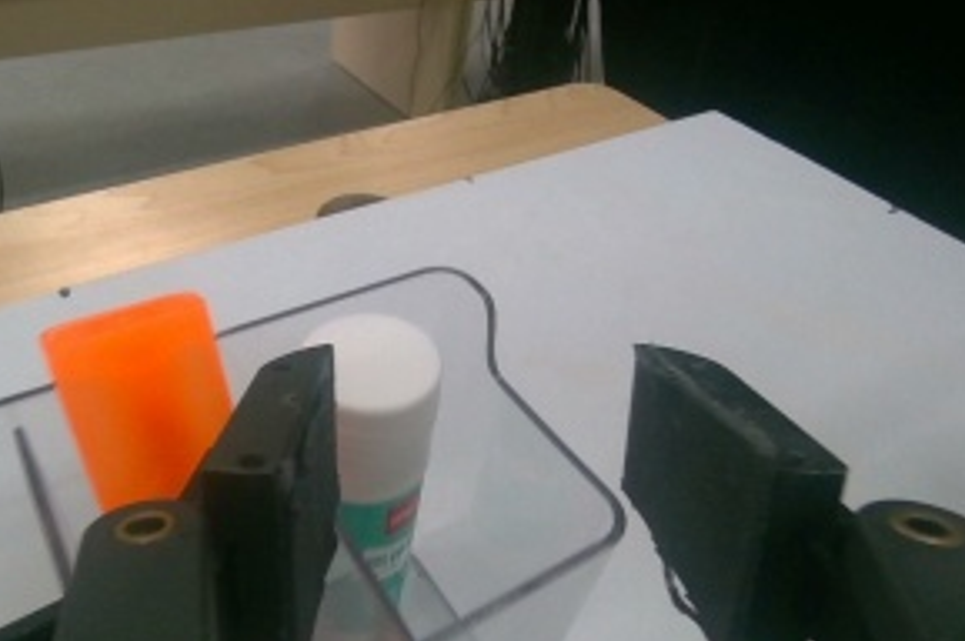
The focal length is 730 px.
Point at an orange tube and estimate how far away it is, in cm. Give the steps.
Location: (131, 355)
Edges: (71, 423), (222, 380)
Size in pixels = √((222 − 71)² + (423 − 380)²) = 157 px
True size ≈ 2.3 cm
Distance = focal length × true size / size in pixels = 730 × 2.3 / 157 = 10.7 cm
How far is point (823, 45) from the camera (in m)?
0.889
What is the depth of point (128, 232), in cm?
35.5
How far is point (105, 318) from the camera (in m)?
0.109
